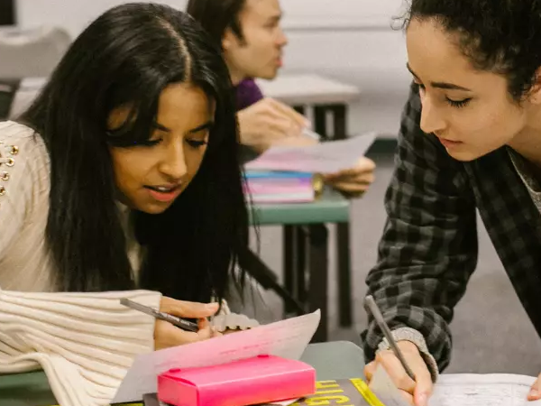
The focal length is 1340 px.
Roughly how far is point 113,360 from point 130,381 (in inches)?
5.3

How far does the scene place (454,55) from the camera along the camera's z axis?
1.43 metres

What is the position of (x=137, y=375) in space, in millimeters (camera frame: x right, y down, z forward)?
(-134, 174, 1366)

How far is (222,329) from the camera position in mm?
1621

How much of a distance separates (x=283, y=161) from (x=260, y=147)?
0.12 m

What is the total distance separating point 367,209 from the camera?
20.2 feet

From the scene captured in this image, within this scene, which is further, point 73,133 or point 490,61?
point 73,133

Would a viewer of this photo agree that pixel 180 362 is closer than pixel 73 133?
Yes

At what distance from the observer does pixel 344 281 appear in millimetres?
4225

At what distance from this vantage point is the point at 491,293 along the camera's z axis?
185 inches

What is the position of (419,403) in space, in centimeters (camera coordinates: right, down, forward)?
(16, 21, 142)

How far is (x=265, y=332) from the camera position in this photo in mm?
1405

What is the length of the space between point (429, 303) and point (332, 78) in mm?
5986

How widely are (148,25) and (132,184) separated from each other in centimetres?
20

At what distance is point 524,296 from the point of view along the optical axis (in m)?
1.71

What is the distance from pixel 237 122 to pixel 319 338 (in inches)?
85.6

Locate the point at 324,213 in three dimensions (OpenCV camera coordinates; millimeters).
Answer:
(114, 22, 2820)

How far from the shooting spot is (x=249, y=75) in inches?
132

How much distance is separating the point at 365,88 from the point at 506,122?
6.17m

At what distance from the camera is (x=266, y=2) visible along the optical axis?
3291 mm
